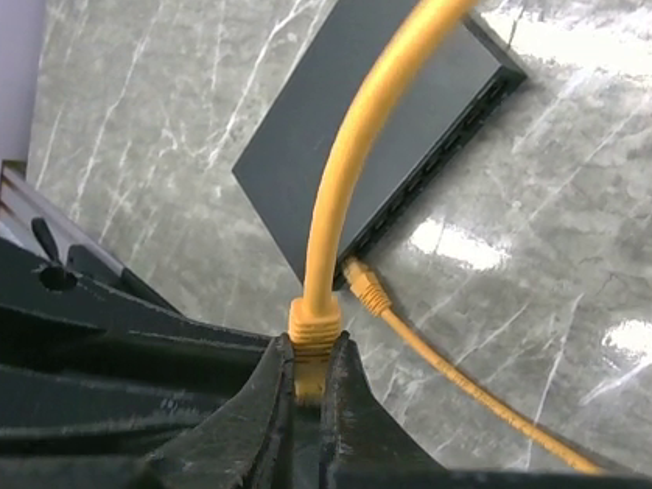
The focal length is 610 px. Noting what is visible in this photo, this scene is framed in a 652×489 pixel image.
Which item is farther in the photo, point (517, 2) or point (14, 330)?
point (517, 2)

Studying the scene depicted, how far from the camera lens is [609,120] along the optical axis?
257 mm

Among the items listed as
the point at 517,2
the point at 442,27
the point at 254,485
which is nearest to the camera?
the point at 254,485

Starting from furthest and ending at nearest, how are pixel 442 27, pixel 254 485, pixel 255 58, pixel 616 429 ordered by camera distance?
pixel 255 58, pixel 616 429, pixel 442 27, pixel 254 485

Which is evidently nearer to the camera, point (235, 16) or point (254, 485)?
point (254, 485)

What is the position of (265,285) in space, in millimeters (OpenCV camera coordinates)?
(-40, 28, 406)

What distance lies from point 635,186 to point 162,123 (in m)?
0.351

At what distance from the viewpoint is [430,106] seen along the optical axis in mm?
288

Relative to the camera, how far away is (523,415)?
0.284 meters

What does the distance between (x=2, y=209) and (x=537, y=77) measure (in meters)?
0.632

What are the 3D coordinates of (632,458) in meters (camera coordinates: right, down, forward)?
(0.130, 0.091, 0.251)

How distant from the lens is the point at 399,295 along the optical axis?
1.092 ft

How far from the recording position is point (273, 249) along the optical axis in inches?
15.77

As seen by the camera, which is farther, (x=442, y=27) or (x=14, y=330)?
(x=14, y=330)

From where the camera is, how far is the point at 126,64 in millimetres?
515

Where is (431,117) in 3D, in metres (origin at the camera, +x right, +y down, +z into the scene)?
(0.049, -0.059, 0.288)

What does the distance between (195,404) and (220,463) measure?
0.268 feet

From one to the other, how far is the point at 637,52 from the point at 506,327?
0.131 metres

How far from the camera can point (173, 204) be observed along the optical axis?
47.6 cm

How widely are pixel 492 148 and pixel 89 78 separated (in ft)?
1.335

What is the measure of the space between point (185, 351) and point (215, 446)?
0.079m

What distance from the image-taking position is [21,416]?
0.143 m

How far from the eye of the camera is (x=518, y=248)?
0.285m
